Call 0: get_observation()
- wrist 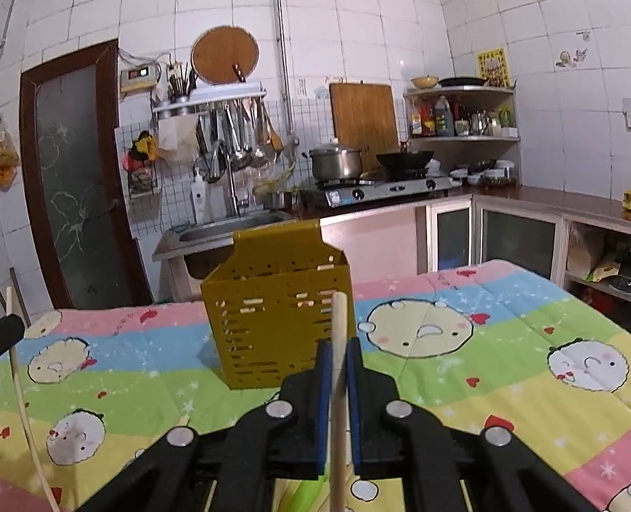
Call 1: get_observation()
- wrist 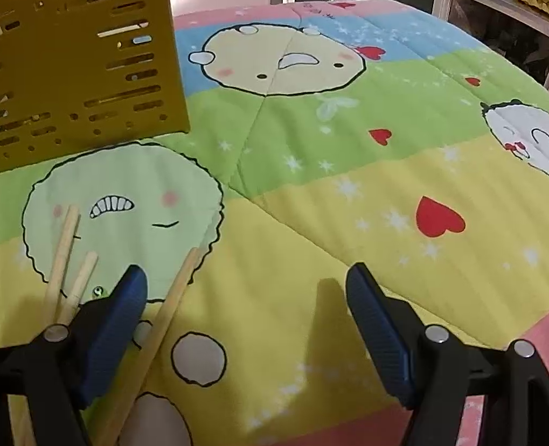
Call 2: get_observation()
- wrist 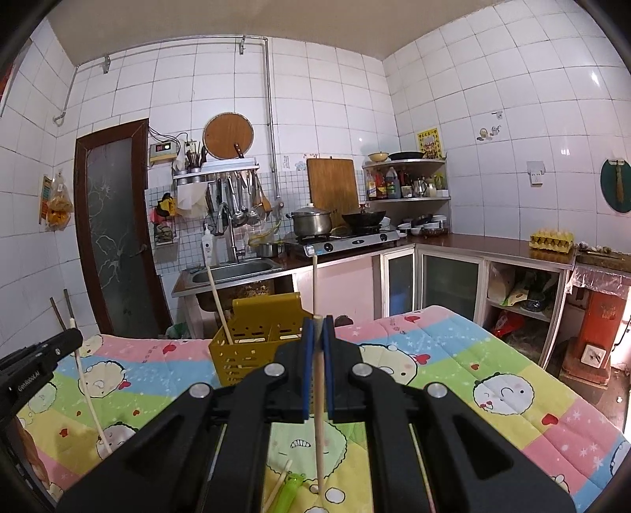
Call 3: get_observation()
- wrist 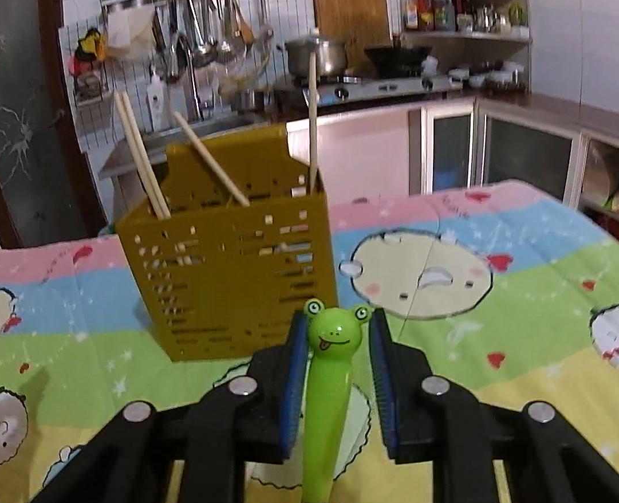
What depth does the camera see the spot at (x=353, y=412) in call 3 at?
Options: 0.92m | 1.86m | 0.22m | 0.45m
0.22m
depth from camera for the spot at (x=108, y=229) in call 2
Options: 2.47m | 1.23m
1.23m
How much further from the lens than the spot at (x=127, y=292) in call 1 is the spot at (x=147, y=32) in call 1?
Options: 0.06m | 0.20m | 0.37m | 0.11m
0.06m
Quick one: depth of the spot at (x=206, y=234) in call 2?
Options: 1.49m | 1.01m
1.49m
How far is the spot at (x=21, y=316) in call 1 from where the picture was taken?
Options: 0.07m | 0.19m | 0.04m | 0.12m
0.12m
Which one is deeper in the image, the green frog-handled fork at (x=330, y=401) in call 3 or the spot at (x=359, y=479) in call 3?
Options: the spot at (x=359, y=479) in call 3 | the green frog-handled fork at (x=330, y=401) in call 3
the spot at (x=359, y=479) in call 3
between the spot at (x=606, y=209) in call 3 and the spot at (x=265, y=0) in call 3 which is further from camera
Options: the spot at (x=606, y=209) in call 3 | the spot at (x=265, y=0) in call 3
the spot at (x=265, y=0) in call 3
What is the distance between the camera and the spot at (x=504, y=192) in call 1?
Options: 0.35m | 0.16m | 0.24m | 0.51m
0.16m
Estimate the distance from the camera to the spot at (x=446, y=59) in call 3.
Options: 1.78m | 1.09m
1.78m
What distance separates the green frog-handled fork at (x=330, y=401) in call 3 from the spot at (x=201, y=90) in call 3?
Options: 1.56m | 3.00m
1.56m
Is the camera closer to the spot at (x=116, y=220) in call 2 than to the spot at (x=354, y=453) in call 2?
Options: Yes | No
No
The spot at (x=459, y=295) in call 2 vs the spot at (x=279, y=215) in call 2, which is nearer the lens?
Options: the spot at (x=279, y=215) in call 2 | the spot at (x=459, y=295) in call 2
the spot at (x=459, y=295) in call 2
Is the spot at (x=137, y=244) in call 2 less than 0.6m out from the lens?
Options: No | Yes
No
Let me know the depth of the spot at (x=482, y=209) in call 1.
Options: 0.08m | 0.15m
0.15m
